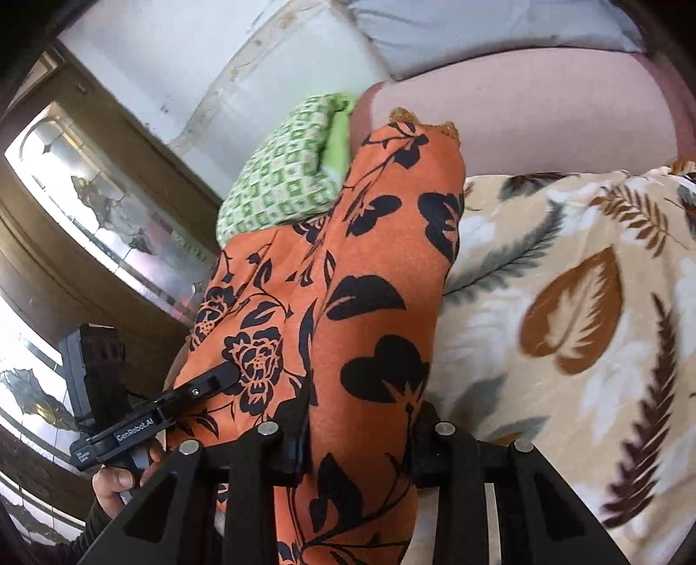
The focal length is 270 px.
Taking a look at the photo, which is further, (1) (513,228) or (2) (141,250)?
(2) (141,250)

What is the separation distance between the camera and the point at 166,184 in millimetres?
913

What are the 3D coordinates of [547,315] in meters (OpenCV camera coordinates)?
(0.209, 0.011, 0.234)

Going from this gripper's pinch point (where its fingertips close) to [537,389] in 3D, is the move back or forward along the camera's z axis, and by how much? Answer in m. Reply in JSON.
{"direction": "forward", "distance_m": 0.076}

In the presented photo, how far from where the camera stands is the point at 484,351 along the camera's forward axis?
261 millimetres

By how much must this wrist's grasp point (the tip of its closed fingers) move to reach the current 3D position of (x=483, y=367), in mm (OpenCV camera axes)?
(135, 28, 123)

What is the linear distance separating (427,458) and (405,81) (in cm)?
64.6

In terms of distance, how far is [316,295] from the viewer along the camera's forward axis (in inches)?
5.67

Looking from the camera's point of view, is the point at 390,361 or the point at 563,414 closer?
the point at 390,361

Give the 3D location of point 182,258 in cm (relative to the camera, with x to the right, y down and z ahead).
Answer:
(-77.9, -21.4, 102.9)

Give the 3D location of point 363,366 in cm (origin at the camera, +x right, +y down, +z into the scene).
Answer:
(0.3, 1.9, 8.1)

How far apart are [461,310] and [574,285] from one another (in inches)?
5.70

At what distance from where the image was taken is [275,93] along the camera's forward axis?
0.662 meters

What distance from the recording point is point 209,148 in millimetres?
959

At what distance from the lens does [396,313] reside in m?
0.087

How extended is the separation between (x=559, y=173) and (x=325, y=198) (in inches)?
18.17

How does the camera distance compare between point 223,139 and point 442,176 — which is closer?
point 442,176

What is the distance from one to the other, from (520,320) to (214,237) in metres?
1.265

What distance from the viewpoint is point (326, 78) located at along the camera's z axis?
0.580 meters

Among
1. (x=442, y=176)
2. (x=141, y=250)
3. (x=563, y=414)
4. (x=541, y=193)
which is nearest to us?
(x=442, y=176)

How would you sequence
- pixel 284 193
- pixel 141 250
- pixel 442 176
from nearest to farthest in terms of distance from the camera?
pixel 442 176 < pixel 284 193 < pixel 141 250

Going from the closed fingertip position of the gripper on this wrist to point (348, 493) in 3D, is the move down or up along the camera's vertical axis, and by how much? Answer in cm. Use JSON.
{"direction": "down", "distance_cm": 2.2}

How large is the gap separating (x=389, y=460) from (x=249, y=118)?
3.641 feet

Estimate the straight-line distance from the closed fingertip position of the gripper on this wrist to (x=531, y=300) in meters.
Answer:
0.238

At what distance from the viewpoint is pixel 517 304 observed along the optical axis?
0.860 ft

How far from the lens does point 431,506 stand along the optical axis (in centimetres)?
19.3

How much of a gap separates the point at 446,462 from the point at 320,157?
631mm
